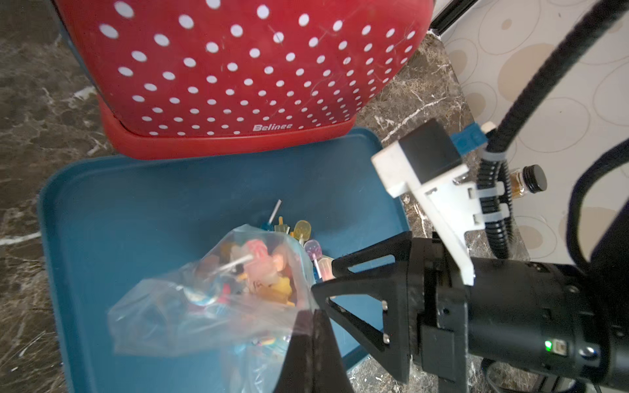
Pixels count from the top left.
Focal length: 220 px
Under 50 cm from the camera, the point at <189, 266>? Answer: yes
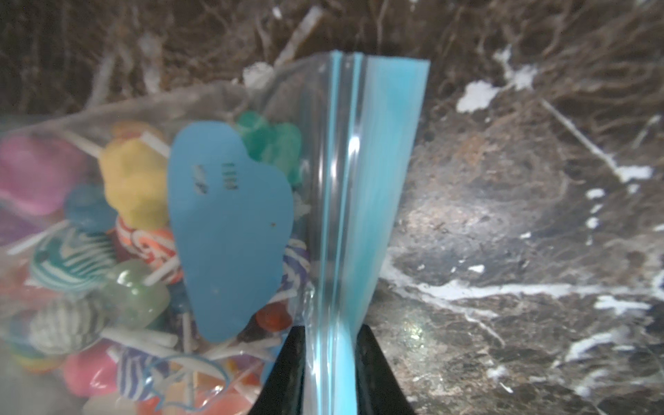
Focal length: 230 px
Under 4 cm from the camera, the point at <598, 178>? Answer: no
